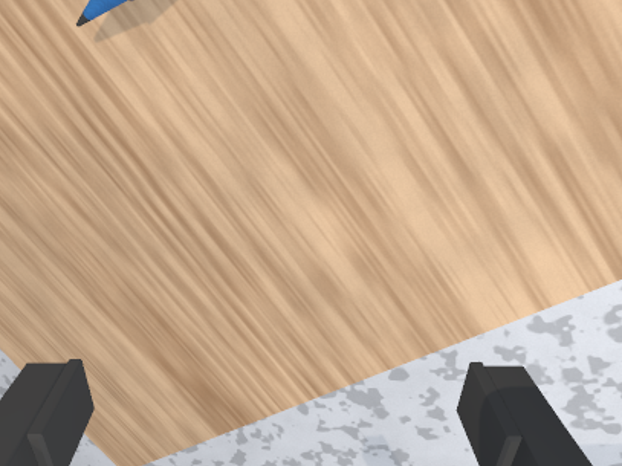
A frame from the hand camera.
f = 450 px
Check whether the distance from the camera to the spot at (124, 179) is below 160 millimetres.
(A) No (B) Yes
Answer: A
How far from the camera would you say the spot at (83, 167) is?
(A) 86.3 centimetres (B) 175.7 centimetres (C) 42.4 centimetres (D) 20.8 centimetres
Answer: D
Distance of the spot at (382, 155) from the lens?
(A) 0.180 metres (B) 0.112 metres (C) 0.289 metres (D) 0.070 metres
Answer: A
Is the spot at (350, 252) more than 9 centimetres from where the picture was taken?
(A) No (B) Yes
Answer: B
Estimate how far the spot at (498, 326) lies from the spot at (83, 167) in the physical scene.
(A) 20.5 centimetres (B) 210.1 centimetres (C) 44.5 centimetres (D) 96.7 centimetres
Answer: A
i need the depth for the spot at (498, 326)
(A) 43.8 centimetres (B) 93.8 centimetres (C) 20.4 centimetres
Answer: C
